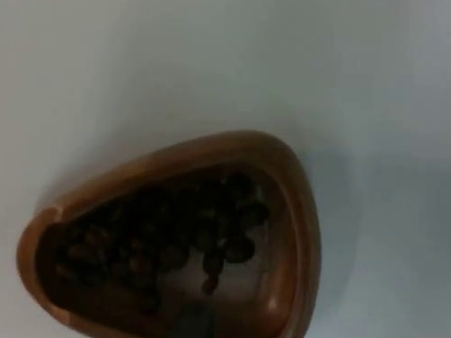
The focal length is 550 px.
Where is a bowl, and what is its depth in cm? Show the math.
Pixel: (265, 296)
Edge pixels: (17, 251), (319, 251)
Size in the image = 319 - 17 = 302 px
Physical size ~ 9.7 cm
Distance from the camera = focal length * physical size / size in the image = 550 * 9.7 / 302 = 17.7 cm
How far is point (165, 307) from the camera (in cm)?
18.4
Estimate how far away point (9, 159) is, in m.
0.189
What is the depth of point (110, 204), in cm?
17.6
